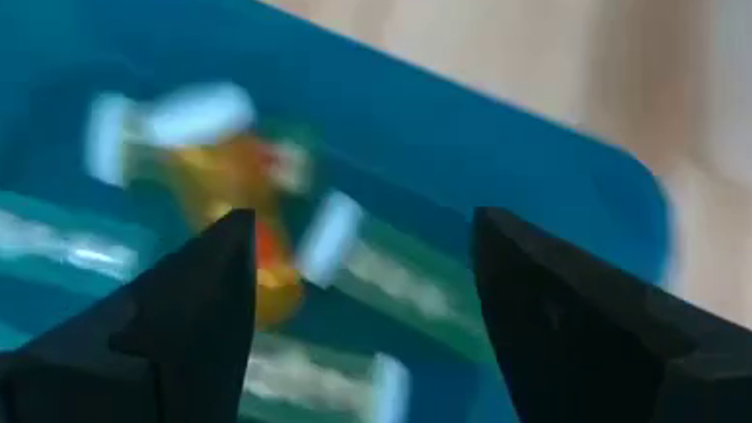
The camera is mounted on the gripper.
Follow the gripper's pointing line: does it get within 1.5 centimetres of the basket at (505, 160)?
No

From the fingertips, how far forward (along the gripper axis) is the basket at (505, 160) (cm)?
3.9 centimetres

